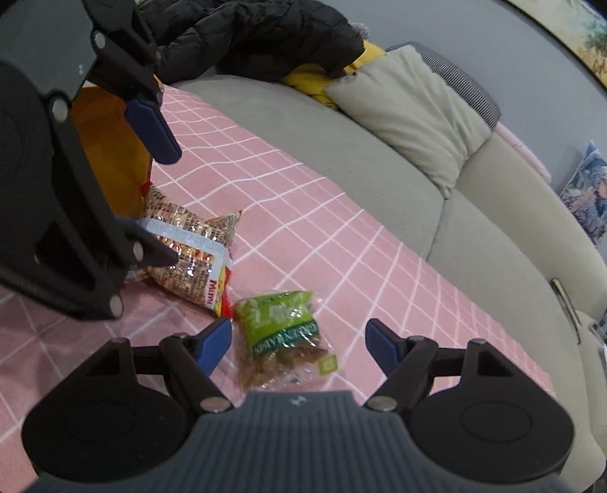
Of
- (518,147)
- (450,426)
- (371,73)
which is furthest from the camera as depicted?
(518,147)

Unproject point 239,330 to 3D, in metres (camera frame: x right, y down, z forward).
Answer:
(-0.040, 0.050, 0.181)

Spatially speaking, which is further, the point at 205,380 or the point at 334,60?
the point at 334,60

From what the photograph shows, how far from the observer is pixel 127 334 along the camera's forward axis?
14.7 cm

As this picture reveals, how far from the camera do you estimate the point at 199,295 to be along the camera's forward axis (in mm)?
169

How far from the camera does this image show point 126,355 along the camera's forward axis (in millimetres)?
71

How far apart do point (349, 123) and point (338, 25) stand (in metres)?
0.28

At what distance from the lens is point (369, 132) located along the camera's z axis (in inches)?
26.97

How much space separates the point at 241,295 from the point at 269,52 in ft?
2.35

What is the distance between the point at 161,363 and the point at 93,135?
0.15 meters

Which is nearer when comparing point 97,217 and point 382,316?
point 97,217

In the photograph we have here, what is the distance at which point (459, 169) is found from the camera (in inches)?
28.06

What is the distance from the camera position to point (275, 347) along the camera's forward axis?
15.4cm

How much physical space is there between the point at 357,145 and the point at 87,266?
594mm

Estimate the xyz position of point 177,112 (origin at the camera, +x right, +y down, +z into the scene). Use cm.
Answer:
(-18.9, -21.9, 36.6)

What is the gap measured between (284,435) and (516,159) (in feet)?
3.77

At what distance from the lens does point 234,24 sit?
1.570 ft

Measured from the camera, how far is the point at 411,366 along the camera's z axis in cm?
7.4

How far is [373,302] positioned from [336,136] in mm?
418

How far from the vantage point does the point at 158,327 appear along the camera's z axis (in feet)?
0.53

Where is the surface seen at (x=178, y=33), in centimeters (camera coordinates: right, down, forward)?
(-29.7, -54.1, 48.6)

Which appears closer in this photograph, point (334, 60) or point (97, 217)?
point (97, 217)

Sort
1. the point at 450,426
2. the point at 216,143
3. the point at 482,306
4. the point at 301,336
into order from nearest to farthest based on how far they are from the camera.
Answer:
1. the point at 450,426
2. the point at 301,336
3. the point at 216,143
4. the point at 482,306
